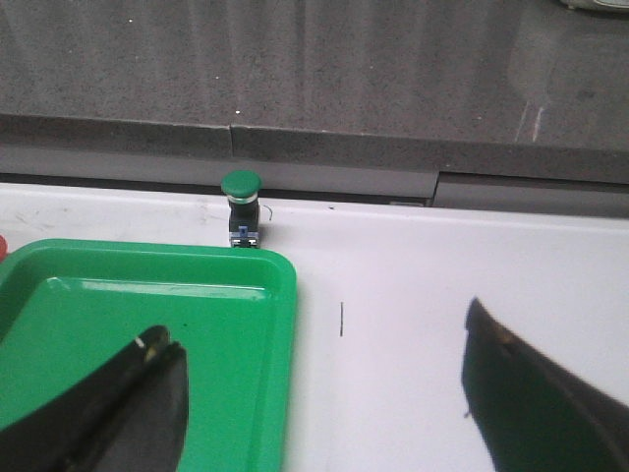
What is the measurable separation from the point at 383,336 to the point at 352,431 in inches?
3.53

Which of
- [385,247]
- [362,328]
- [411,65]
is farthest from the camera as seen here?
[411,65]

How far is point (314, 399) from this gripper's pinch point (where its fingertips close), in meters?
0.279

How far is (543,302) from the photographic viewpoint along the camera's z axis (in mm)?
457

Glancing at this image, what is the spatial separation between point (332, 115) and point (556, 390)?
18.24 inches

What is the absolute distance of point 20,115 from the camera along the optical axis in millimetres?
502

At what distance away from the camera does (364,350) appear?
1.348 feet

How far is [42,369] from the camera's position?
383 millimetres

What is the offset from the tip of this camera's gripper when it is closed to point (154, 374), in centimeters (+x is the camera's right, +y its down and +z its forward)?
(-3.5, -0.2, -1.8)

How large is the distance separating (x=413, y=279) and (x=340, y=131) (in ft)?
0.546

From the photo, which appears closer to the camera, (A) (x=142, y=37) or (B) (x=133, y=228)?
(B) (x=133, y=228)

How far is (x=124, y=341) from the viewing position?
0.406 m

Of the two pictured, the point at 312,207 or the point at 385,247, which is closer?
the point at 385,247

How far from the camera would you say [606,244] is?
0.520 m

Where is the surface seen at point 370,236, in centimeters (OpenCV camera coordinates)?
(6.3, 1.3, 51.7)

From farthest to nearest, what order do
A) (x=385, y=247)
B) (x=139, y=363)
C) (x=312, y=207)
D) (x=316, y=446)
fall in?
(x=312, y=207) → (x=385, y=247) → (x=316, y=446) → (x=139, y=363)

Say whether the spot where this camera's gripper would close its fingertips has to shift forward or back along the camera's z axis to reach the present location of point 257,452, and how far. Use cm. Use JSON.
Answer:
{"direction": "forward", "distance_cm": 20.6}

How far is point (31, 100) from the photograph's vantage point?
0.521 metres

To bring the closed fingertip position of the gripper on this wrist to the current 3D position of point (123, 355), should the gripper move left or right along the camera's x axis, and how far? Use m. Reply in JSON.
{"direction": "left", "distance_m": 0.040}

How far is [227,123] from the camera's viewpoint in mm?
500

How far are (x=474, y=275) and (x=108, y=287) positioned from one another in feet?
1.145

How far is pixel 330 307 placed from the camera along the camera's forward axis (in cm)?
44.4

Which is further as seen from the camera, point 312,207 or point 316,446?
point 312,207

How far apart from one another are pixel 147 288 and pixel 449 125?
1.133 ft

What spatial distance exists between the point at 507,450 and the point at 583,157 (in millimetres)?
477

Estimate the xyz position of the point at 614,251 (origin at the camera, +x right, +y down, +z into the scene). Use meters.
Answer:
(0.318, 0.028, 0.513)

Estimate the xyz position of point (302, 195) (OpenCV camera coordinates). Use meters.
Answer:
(-0.011, -0.035, 0.569)
